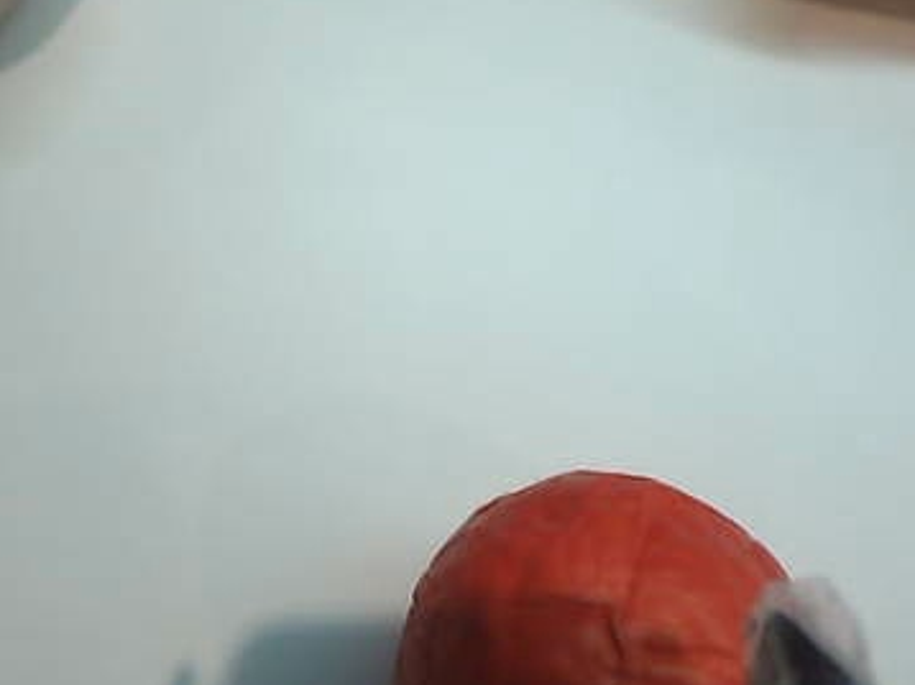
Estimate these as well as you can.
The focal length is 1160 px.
Question: Advance the TCP 2 cm along its approach direction: would it remain short of the orange at <584, 637>?
[a] Yes
[b] No
Answer: [a]

Question: In which lateral direction, left or right, does the orange at <584, 637> sit relative to the gripper?
[a] left
[b] right
Answer: [b]

